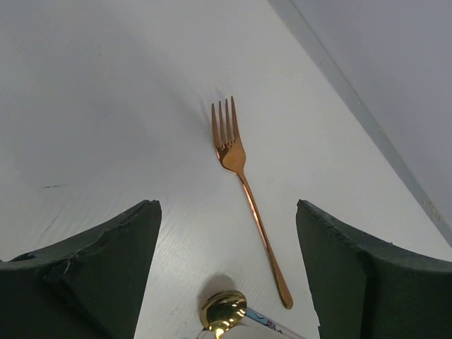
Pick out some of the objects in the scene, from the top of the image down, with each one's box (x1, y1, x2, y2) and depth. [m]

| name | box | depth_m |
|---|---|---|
| copper fork | [212, 97, 293, 309] | 0.225 |
| gold spoon | [200, 290, 247, 339] | 0.222 |

